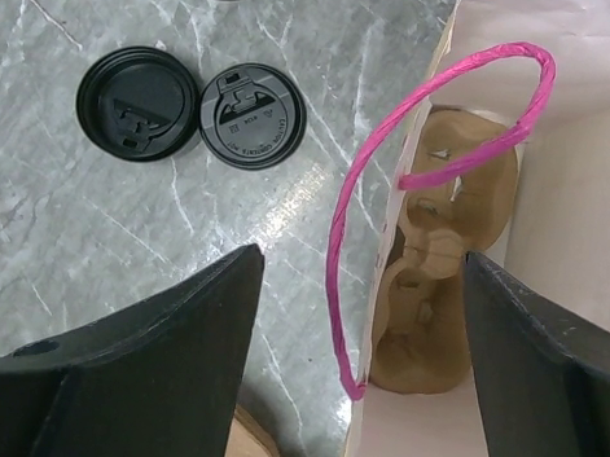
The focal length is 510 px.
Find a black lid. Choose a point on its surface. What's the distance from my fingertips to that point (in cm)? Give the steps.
Where the fingertips would meet: at (360, 261), depth: about 14.9 cm
Black lid: at (136, 93), depth: about 41.1 cm
Ahead = object depth - fingertip depth = 41.1 - 14.9 = 26.2 cm
Right of the fingertips: about -19.3 cm
Down from the fingertips: about -10.5 cm
Straight-line distance = sqrt(ahead^2 + right^2 + down^2) = sqrt(26.2^2 + (-19.3)^2 + (-10.5)^2) = 34.2 cm
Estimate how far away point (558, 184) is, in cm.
33.2
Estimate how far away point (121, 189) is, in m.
0.43
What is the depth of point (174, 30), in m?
0.43
